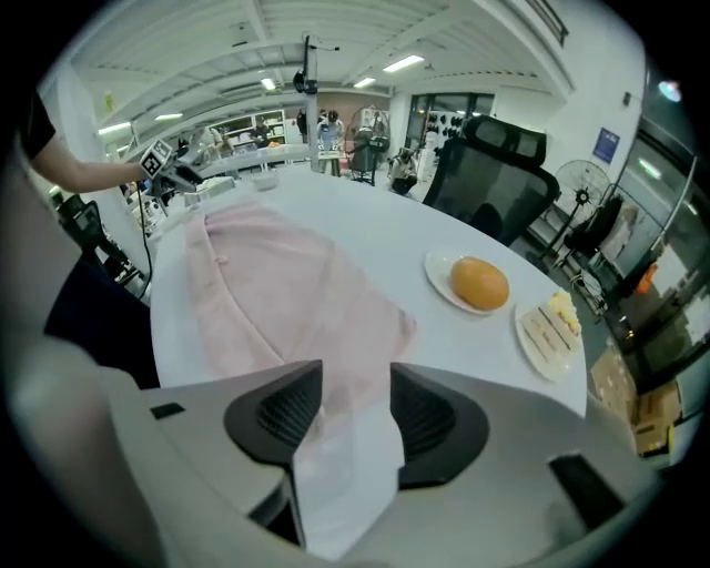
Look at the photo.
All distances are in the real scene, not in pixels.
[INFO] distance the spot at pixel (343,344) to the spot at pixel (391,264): 0.157 m
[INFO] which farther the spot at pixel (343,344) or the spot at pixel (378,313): the spot at pixel (378,313)
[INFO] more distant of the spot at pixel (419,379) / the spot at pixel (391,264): the spot at pixel (391,264)
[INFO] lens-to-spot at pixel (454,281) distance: 0.236 m
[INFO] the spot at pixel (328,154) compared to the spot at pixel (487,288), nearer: the spot at pixel (487,288)
